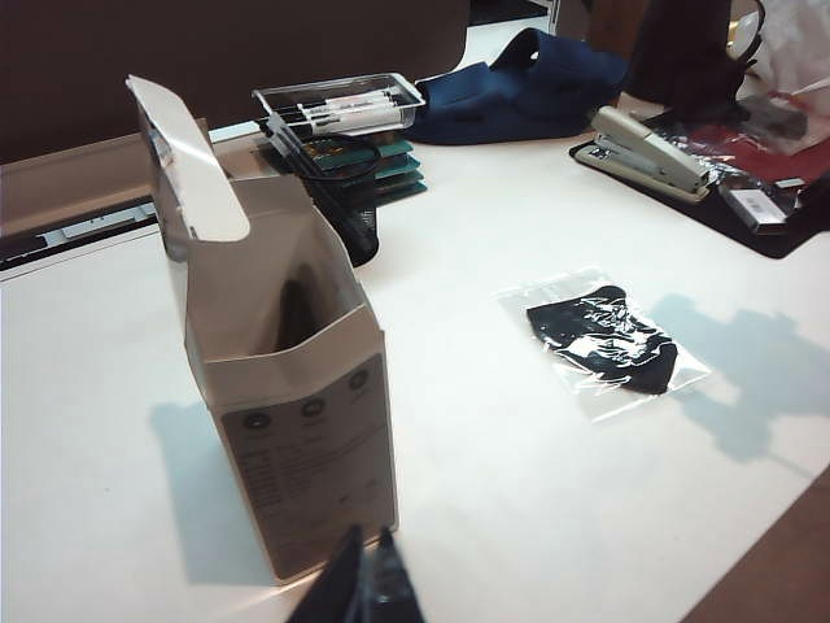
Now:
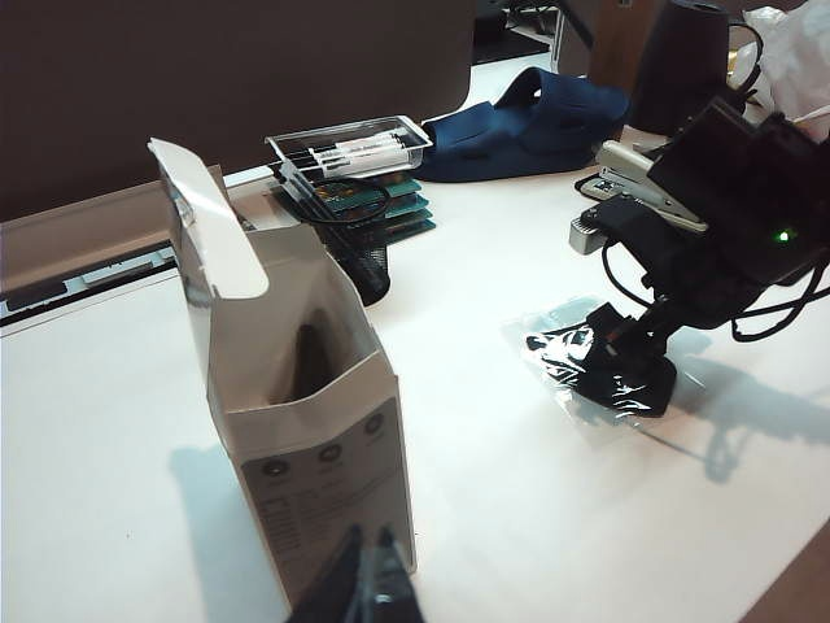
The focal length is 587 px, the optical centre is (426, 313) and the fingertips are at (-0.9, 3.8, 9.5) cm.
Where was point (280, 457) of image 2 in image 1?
[261, 410]
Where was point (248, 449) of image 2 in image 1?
[227, 401]
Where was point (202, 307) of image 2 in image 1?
[182, 261]
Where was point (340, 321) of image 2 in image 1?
[327, 279]
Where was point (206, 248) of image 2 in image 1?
[184, 188]
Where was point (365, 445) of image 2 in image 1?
[349, 402]
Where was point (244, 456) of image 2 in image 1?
[224, 407]
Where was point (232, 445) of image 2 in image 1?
[211, 396]
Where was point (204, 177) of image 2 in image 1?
[184, 118]
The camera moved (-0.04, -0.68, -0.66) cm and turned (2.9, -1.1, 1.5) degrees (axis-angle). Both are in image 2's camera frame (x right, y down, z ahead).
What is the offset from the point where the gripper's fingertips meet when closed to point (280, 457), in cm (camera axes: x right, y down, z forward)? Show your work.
Match in image 1: (261, 410)
Lens distortion: small
Corrected for the turn = (261, 410) rotated by (-2.9, 1.1, -1.5) degrees = (275, 444)
Parallax in y = 444 - 457 = -13 px
Pixels from centre = 444 - 313 = 131 px
Depth = (focal length * move down - pixels from centre * move ahead) / parallax = (587 * (-0.68) - 131 * (-0.66)) / (-13) = (-399.16 - (-86.46)) / (-13) = -312.7 / (-13) = 24.1 cm
Right of the camera = (x - centre x) * depth / focal length = (280 - 426) * 24.1 / 587 = -6.0 cm
Down from the camera = (y - centre y) * depth / focal length = (457 - 313) * 24.1 / 587 = 5.9 cm
From the fingertips = (right, down, depth) - fingertips = (-6.0, 5.9, 24.1) - (-0.9, 3.8, 9.5) = (-5.1, 2.1, 14.6) cm
Is that point where the fingertips would close? no
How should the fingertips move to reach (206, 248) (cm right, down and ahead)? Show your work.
Match in image 1: (184, 188)
Lens distortion: small
Corrected for the turn = (184, 188) rotated by (-2.9, 1.1, -1.5) degrees = (196, 226)
Parallax in y = 226 - 248 = -22 px
Pixels from centre = 226 - 313 = -87 px
Depth = (focal length * move down - pixels from centre * move ahead) / parallax = (587 * (-0.68) - (-87) * (-0.66)) / (-22) = (-399.16 - 57.42) / (-22) = -456.58 / (-22) = 20.8 cm
Right of the camera = (x - centre x) * depth / focal length = (206 - 426) * 20.8 / 587 = -7.8 cm
Down from the camera = (y - centre y) * depth / focal length = (248 - 313) * 20.8 / 587 = -2.3 cm
From the fingertips = (right, down, depth) - fingertips = (-7.8, -2.3, 20.8) - (-0.9, 3.8, 9.5) = (-6.9, -6.1, 11.3) cm
Is that point where the fingertips would close? no
